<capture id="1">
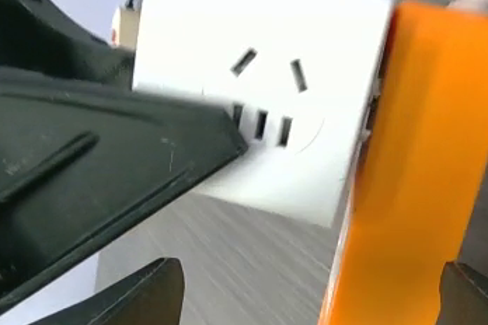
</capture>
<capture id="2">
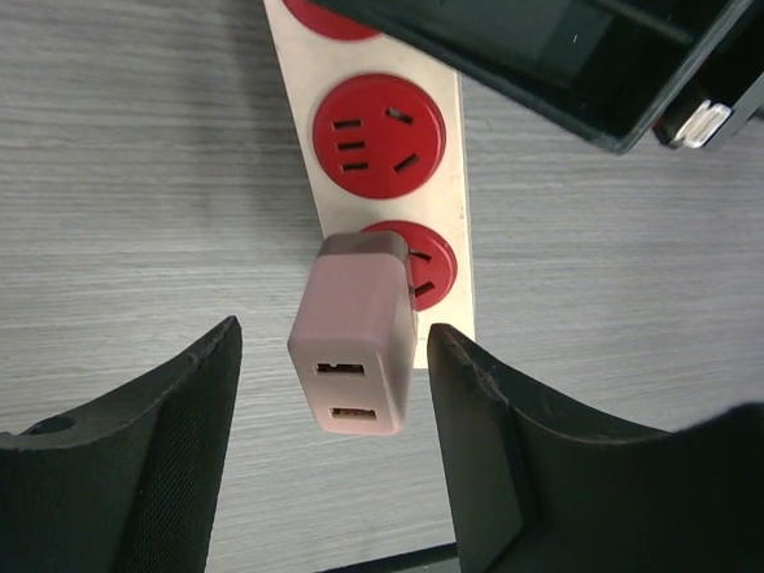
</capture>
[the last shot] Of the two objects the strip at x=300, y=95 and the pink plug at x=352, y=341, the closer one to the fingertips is the pink plug.
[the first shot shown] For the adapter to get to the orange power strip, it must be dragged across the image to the right.
